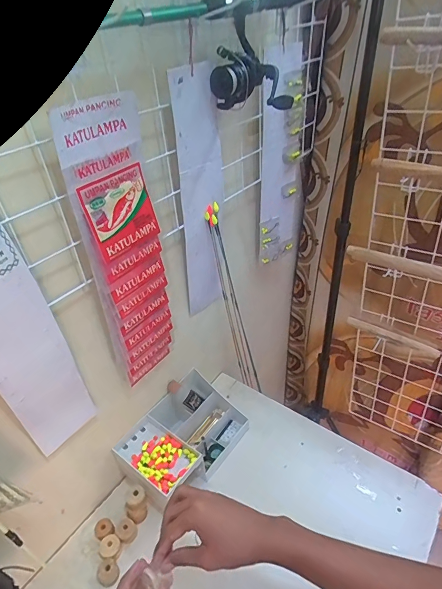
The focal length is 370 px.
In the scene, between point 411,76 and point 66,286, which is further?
point 411,76

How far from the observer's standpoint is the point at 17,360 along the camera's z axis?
16.80 inches

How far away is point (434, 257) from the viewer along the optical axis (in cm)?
67.1

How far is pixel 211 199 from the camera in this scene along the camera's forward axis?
0.630 metres

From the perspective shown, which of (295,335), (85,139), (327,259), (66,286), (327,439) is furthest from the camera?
(295,335)

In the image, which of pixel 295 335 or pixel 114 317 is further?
pixel 295 335

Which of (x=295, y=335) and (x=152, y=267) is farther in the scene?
(x=295, y=335)

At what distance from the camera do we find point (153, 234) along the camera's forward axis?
0.521 m

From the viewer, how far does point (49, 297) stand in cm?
47.2

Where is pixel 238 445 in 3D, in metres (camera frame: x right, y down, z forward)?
(0.034, 0.302, 0.738)

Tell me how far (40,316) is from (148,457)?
350 mm

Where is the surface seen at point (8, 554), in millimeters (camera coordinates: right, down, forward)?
(-311, 381, 532)

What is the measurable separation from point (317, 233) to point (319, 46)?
382 millimetres

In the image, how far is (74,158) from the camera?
41.0 cm

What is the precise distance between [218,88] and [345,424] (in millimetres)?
1116

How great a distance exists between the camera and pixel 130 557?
603mm

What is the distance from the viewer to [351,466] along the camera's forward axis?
2.294 ft

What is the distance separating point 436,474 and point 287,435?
0.578 meters

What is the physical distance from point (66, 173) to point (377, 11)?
47.8 centimetres

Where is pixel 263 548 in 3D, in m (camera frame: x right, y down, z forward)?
(0.044, 0.261, 0.378)

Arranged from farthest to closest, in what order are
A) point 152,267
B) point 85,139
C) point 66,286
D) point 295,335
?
1. point 295,335
2. point 152,267
3. point 66,286
4. point 85,139

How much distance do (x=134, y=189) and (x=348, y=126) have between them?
0.497 metres

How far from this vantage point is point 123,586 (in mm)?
388
